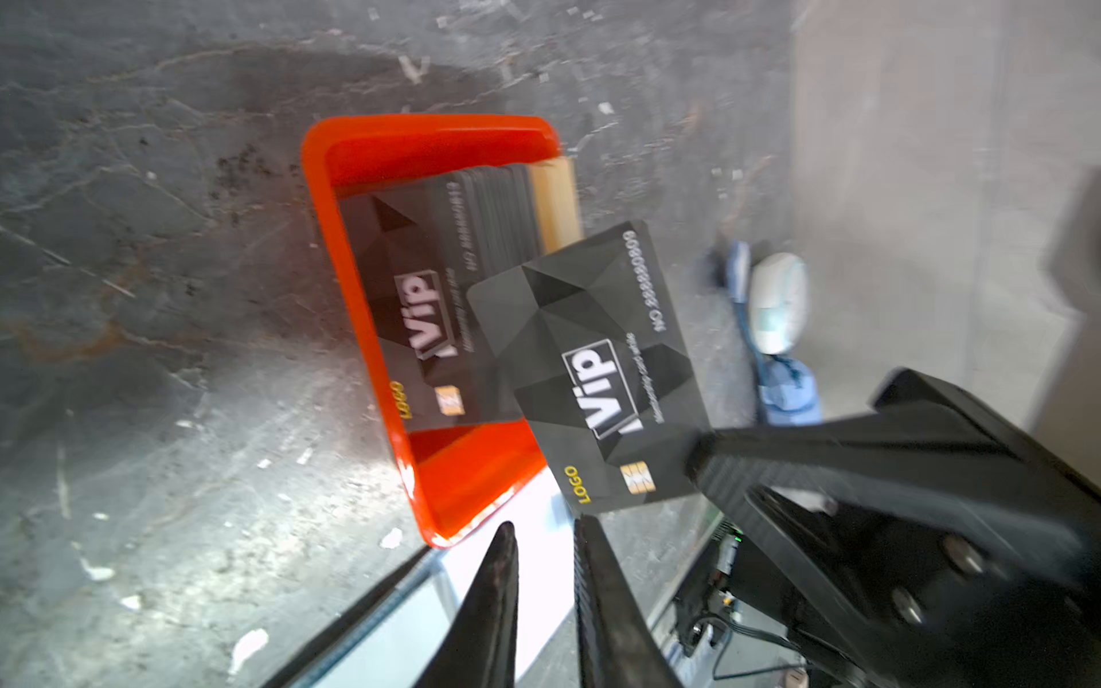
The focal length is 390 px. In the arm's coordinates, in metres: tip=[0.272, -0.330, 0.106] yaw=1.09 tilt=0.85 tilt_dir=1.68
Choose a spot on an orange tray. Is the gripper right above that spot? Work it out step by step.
Orange tray: at (464, 469)
Going straight down, the gripper lands at: (392, 450)
Gap right in the picture: about 0.021 m
Gap up in the picture: about -0.008 m
Picture right, in the arm's axes = (cos(yaw), sin(yaw)) = (cos(1.09), sin(1.09)) = (0.462, 0.887)
Picture up, in the arm's axes = (-sin(yaw), cos(yaw)) = (-0.887, 0.462)
Move = gap right * picture right + gap up * picture up = 0.021 * (0.462, 0.887) + (-0.008) * (-0.887, 0.462) = (0.017, 0.015) m
Goal = tip + move = (0.272, -0.330) + (0.017, 0.015) = (0.289, -0.315) m
Length of the move = sqrt(0.017^2 + 0.015^2) = 0.023 m
Lined up (within 0.02 m)? 0.023 >= 0.02, so no
